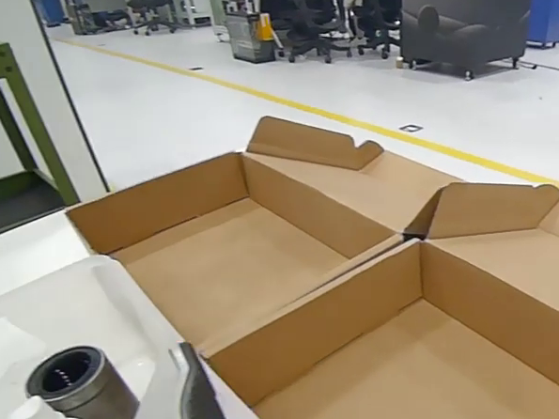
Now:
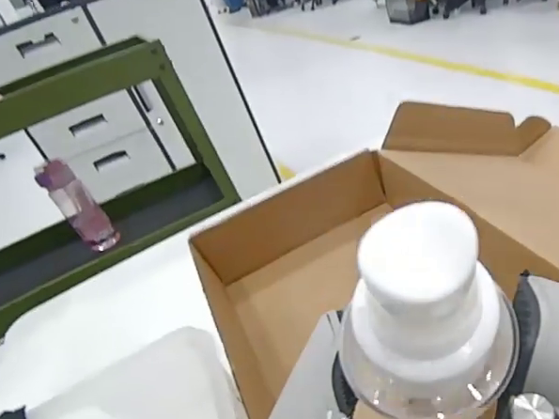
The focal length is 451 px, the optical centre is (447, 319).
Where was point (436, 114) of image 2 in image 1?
[292, 129]
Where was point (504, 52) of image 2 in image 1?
[349, 98]
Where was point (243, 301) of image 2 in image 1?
hidden
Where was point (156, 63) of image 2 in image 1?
[2, 65]
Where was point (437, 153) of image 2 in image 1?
[292, 161]
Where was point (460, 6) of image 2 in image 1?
[306, 52]
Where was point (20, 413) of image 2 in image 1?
out of view
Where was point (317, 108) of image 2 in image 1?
[151, 133]
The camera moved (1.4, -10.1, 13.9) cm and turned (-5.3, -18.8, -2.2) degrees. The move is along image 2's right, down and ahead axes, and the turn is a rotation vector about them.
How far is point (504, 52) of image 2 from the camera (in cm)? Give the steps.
In image 1: (349, 98)
Lens distortion: too large to triangulate
Depth ≈ 280.3 cm
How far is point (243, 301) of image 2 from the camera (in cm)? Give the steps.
In image 1: hidden, so can't triangulate
Depth ≈ 45.2 cm
